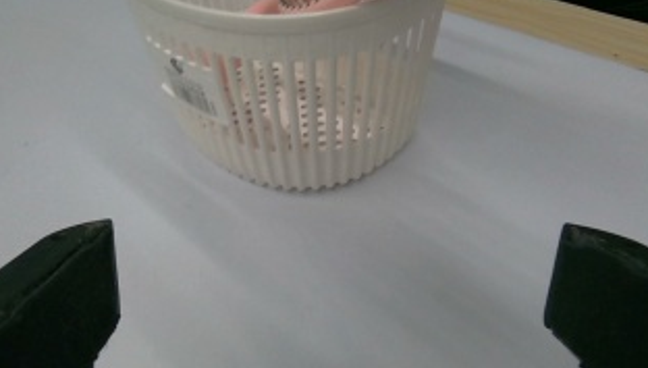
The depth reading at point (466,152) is 25.1 centimeters.
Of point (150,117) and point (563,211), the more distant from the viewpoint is point (150,117).
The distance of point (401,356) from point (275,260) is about 7.0 centimeters.
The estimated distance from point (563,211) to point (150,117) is 23.5 centimeters.
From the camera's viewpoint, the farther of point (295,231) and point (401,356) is point (295,231).
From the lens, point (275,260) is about 20.9 centimeters away.
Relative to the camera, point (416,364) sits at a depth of 17.7 centimeters.
